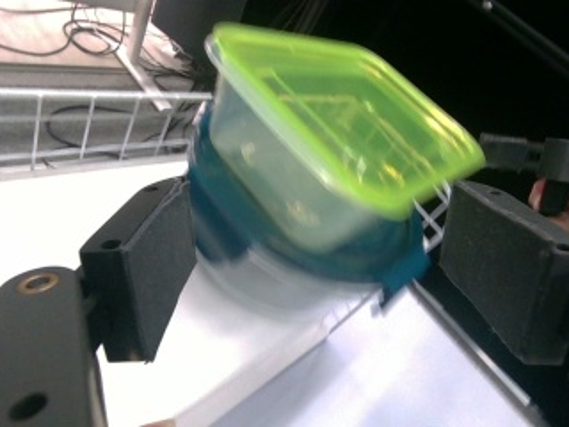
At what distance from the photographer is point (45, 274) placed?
0.071 m

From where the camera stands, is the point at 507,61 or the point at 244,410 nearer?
the point at 244,410

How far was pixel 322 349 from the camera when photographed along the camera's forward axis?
0.481m

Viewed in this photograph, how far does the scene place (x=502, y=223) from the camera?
85 millimetres

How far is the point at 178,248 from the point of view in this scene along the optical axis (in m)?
0.097

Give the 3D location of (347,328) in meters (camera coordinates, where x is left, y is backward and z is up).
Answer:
(-0.086, -0.523, -0.156)

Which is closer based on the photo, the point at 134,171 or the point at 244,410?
the point at 134,171

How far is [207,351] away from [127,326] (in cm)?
13.2

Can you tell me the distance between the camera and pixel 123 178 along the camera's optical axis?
0.847 feet

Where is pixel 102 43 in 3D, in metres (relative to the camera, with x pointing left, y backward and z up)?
(0.516, -1.099, 0.482)

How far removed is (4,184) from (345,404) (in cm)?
39.9

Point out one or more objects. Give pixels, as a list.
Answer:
- wire fence (50,125)
- green lid (344,107)

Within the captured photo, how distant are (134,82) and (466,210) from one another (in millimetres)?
1103

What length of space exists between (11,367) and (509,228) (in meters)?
0.092

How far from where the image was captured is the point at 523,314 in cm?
7.8

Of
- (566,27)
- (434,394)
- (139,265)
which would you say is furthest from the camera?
(566,27)

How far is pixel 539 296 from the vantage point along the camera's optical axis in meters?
0.074

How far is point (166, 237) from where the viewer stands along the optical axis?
0.088m
